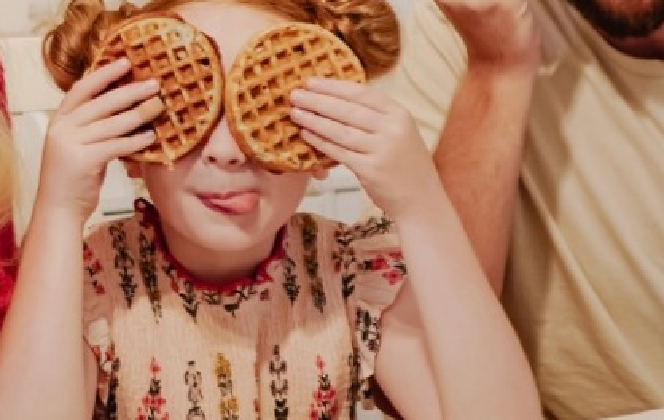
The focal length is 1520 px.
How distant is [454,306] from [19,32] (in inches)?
68.7

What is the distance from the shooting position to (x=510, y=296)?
6.64 feet

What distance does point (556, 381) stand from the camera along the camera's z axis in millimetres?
2035

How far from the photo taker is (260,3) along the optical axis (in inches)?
57.7

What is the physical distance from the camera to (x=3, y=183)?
1.48m

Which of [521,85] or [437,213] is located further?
[521,85]

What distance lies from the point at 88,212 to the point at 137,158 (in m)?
0.07

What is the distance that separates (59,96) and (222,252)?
470 millimetres

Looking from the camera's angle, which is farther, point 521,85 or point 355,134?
point 521,85

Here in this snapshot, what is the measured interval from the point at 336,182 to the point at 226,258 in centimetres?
120

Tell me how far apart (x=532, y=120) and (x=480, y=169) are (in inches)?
9.5

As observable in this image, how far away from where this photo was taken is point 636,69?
78.4 inches

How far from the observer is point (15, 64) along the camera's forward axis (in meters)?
1.74

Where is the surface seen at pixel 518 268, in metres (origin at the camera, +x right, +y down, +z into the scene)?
(0.24, 0.07, 2.00)

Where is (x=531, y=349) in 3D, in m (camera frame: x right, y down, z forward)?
(0.26, 0.18, 2.02)

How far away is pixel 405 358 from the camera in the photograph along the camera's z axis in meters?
1.47

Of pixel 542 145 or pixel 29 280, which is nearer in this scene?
pixel 29 280

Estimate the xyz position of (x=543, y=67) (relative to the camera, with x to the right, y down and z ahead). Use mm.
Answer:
(267, -181, 1985)

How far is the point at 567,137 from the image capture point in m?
1.98

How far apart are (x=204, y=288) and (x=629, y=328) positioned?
78 cm

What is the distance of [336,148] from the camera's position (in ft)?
4.40
